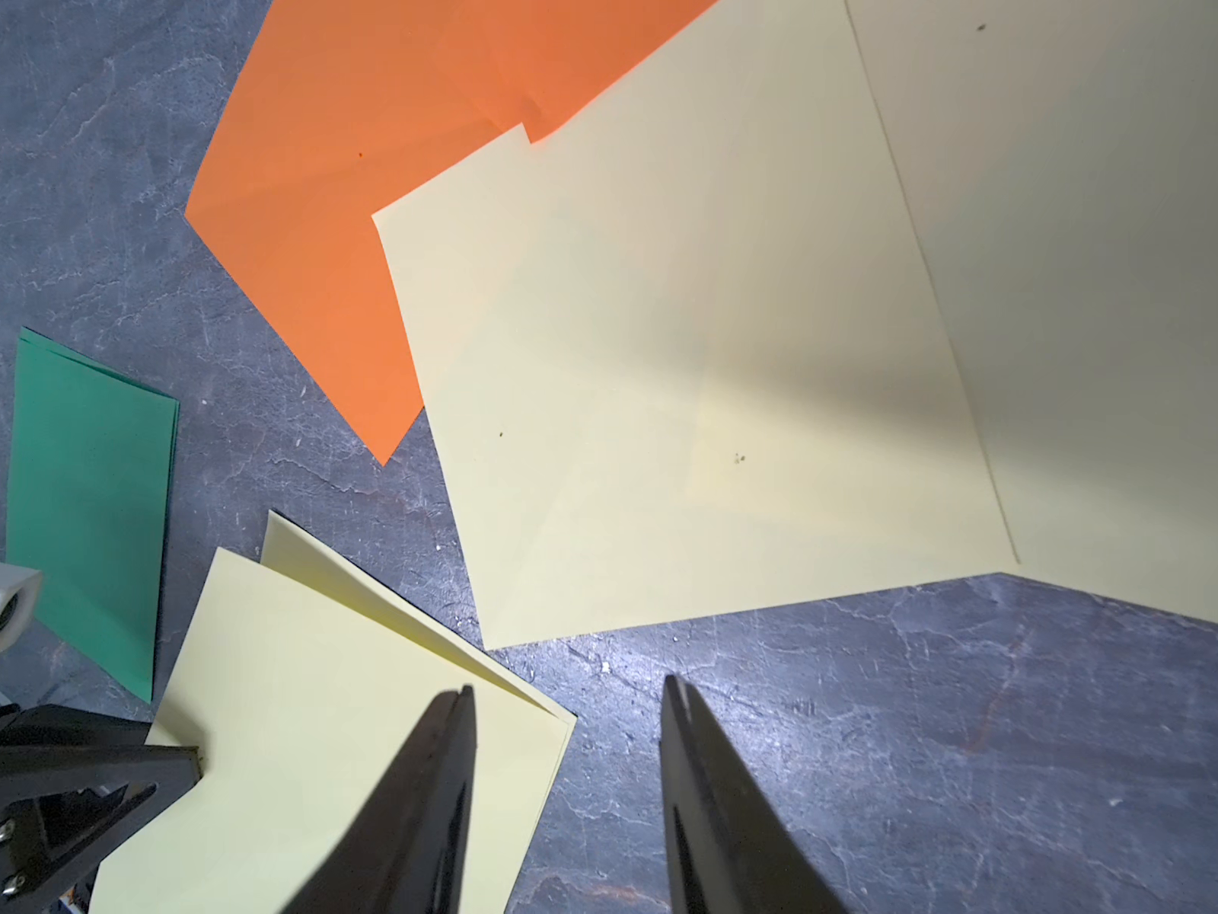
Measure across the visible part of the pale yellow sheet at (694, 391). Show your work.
True span ≈ 18.4 cm
Endpoints: (615, 85), (750, 607)
Span in pixels = √((750 − 615)² + (607 − 85)²) = 539 px
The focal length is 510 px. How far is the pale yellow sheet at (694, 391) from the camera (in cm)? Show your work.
Depth = focal length × true span ÷ span in pixels = 510 × 18.4 ÷ 539 = 17.4 cm
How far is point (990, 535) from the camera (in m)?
0.153
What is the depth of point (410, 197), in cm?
22.9
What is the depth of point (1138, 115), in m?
0.135
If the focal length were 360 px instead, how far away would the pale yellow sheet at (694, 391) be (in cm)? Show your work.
Depth = focal length × true span ÷ span in pixels = 360 × 18.4 ÷ 539 = 12.3 cm
